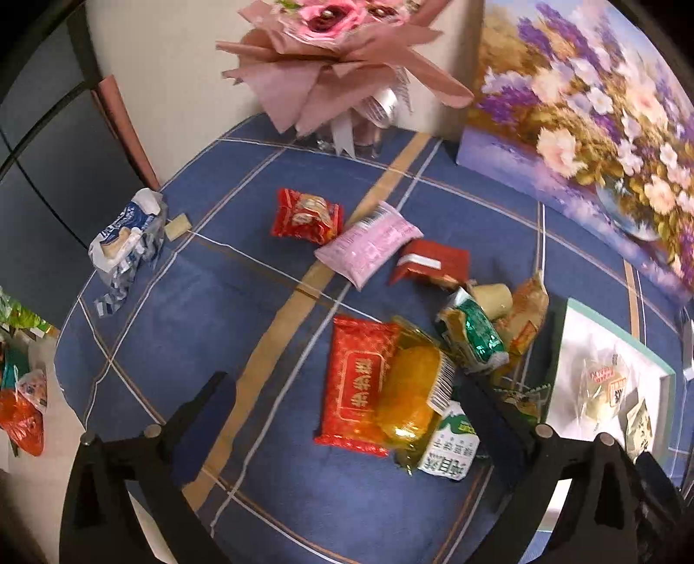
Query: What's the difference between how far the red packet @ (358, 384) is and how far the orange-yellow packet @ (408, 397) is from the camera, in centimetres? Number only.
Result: 4.7
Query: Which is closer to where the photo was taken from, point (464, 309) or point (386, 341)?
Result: point (464, 309)
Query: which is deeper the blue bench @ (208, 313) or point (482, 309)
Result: blue bench @ (208, 313)
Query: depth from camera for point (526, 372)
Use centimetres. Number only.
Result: 21.0
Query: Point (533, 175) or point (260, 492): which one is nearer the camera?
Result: point (260, 492)
